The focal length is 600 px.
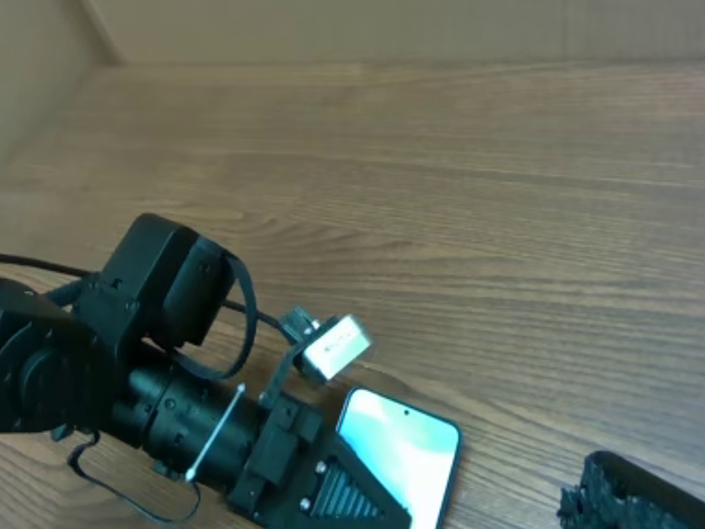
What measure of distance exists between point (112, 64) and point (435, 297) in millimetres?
753

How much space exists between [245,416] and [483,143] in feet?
1.22

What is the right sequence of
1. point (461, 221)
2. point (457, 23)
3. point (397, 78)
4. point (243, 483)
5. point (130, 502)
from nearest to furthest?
1. point (243, 483)
2. point (130, 502)
3. point (461, 221)
4. point (457, 23)
5. point (397, 78)

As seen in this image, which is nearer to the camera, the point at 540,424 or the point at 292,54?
the point at 540,424

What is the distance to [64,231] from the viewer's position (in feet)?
2.28

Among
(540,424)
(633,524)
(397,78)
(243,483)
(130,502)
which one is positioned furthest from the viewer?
(397,78)

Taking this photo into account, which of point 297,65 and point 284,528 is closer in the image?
point 284,528

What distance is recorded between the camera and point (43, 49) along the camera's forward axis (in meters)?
0.90

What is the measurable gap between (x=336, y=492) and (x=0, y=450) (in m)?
0.35

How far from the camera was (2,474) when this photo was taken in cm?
49.2

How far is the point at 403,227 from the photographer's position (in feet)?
1.78

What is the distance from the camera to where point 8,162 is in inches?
33.58

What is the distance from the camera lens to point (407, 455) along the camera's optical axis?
0.38 meters

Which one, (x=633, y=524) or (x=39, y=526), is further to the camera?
(x=39, y=526)

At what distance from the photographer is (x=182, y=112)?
0.79 metres

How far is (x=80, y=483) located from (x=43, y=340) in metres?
0.26

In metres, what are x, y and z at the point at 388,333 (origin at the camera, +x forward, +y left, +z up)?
(0.476, -0.027, -0.053)

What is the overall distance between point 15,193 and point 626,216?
0.74 metres

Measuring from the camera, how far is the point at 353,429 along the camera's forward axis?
38.7cm

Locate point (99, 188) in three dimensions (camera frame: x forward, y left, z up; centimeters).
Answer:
(73.1, 32.0, 9.6)

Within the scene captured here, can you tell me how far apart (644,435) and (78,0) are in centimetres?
97.3

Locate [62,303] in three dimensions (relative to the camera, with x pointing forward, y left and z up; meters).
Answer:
(0.330, 0.167, -0.022)

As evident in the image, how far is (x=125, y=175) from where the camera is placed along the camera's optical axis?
73.2 cm
